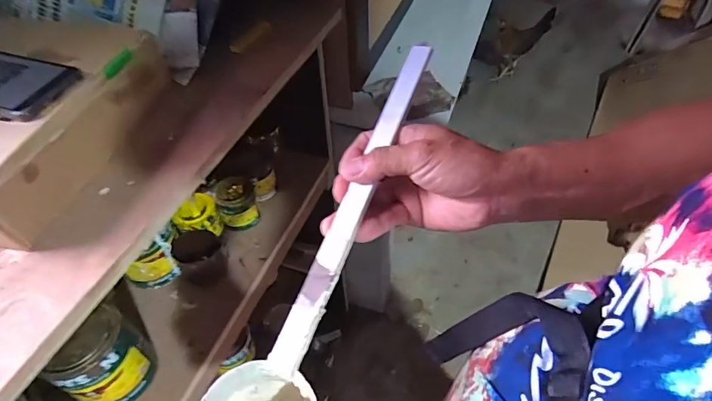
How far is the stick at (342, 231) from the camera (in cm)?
33.8
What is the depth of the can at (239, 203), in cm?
78.9
